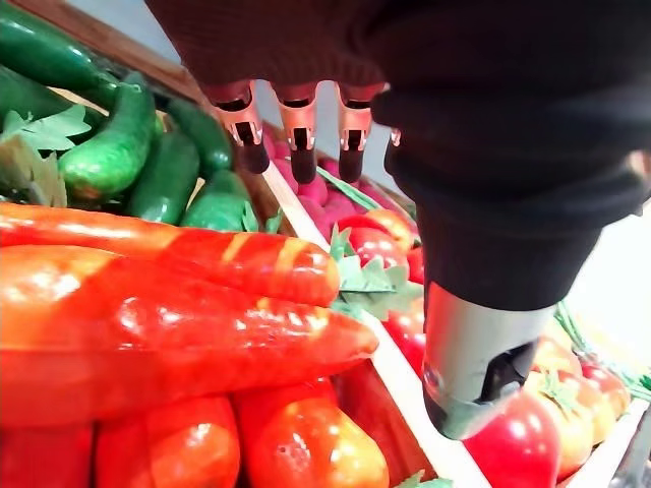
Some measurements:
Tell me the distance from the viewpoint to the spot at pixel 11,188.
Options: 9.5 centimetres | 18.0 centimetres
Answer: 18.0 centimetres
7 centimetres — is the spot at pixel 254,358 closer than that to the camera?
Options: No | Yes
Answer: No
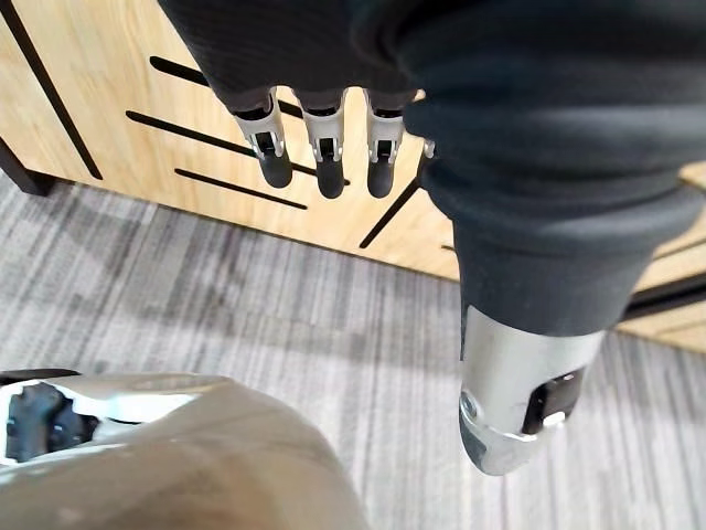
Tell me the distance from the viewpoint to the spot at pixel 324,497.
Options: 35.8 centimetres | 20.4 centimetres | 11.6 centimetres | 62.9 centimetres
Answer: 20.4 centimetres
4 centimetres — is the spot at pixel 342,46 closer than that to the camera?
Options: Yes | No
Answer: No
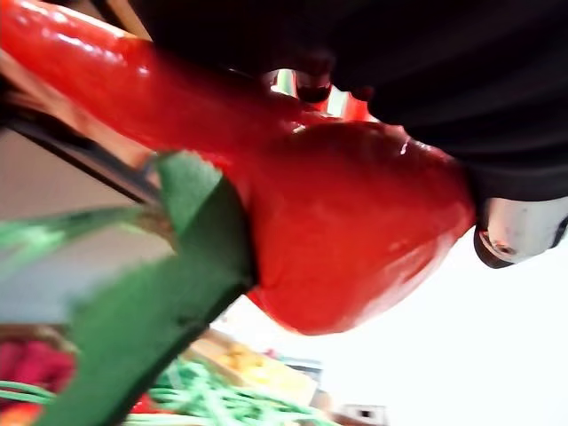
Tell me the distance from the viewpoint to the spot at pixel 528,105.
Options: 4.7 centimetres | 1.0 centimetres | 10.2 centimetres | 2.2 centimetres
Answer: 4.7 centimetres
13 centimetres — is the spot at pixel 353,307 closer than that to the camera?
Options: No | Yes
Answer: Yes
